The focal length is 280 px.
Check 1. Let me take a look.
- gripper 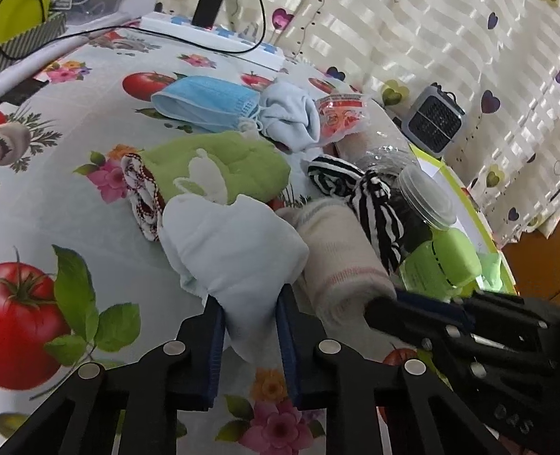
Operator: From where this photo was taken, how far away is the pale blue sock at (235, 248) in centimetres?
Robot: 10.8 cm.
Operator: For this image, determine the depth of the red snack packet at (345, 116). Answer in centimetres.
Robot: That's 25.1 cm.
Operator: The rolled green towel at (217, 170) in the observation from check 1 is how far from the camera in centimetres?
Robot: Around 16.3 cm.
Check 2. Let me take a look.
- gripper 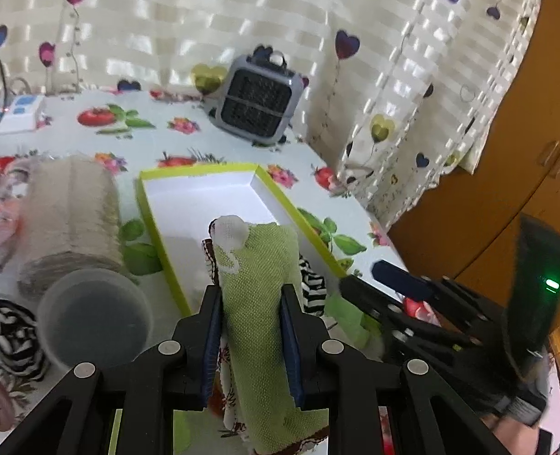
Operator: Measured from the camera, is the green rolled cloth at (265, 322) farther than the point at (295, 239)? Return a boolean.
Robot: false
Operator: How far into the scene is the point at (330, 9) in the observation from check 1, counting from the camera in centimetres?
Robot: Close to 43.3 cm.
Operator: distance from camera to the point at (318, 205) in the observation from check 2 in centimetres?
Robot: Approximately 39.9 cm.
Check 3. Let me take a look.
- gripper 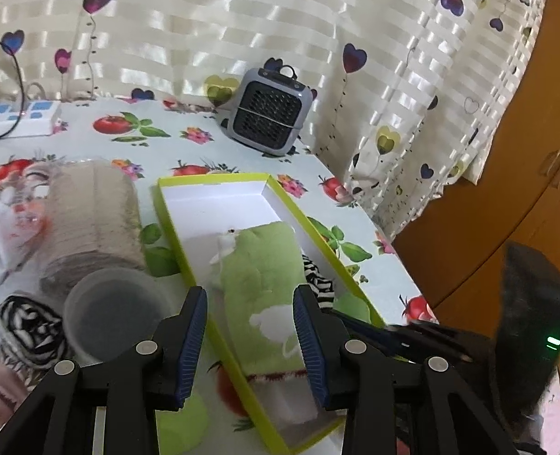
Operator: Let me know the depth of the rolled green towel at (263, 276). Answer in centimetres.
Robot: I'd estimate 19.6 cm.
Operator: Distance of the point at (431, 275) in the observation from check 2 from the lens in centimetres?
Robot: Roughly 94.2 cm from the viewpoint.
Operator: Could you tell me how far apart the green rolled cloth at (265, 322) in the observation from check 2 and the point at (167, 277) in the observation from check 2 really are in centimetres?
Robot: Just about 14.5 cm.
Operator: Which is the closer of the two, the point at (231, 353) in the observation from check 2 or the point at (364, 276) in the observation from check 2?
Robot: That's the point at (231, 353) in the observation from check 2.
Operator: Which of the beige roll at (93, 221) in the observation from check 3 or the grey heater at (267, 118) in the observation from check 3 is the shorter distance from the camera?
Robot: That's the beige roll.
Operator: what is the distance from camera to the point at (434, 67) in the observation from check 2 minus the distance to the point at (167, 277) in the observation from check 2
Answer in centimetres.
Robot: 33.5 cm, approximately.
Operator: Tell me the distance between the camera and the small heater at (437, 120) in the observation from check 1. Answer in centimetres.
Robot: Approximately 49.8 cm.
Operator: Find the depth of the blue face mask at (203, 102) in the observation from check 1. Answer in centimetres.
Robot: 22.0 cm from the camera.
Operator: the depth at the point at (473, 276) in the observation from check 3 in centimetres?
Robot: 81.8 cm from the camera.
